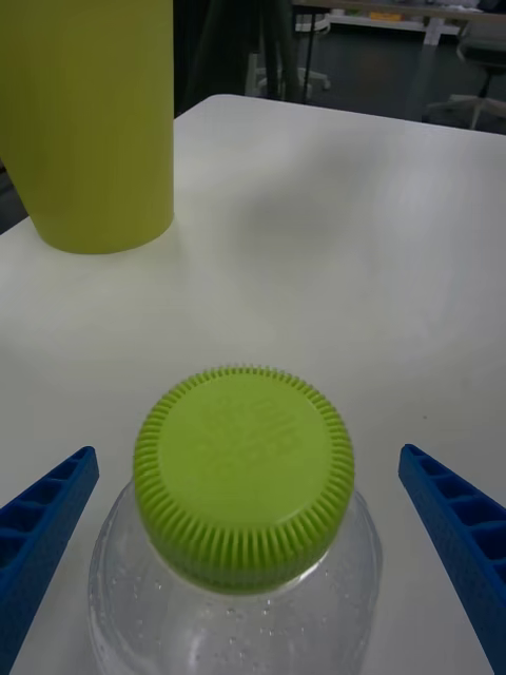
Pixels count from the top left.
The camera's distance to the spot at pixel x=122, y=204 is greater than its distance to the spot at pixel x=454, y=378 by 73 mm.
The distance between the camera and the spot at pixel x=352, y=314 comes out to 386 mm.
Of the spot at pixel x=86, y=556 and the spot at pixel x=485, y=116, the shallower in depth is the spot at pixel x=86, y=556.
The spot at pixel x=60, y=656 sits 200 mm from the camera.
A straight line from the spot at pixel x=60, y=656 to the spot at pixel x=454, y=378 would be 317 mm long.
The spot at pixel x=89, y=166 sits 369 mm from the camera.
